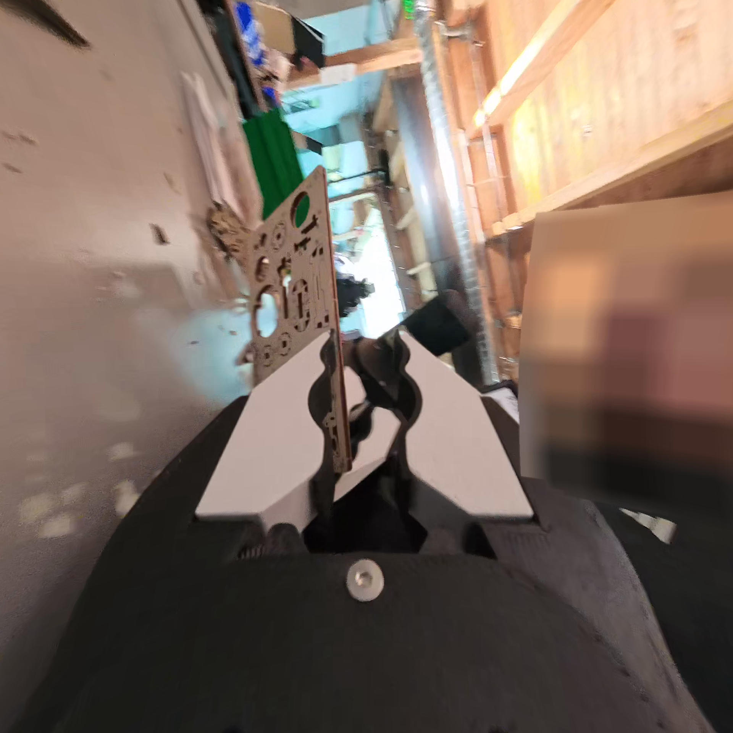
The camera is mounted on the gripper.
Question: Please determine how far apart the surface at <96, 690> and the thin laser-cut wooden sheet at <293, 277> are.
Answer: Around 16.7 cm, point to point.

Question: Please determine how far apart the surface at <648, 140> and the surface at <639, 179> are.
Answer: Around 26.1 cm, point to point.

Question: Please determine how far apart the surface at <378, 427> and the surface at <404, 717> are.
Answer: Around 18.5 cm, point to point.

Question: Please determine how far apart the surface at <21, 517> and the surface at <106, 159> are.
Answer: Around 15.3 cm, point to point.

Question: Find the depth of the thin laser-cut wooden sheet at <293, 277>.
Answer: The camera is 17.8 cm from the thin laser-cut wooden sheet at <293, 277>.

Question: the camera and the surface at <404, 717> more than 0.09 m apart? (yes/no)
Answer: No.

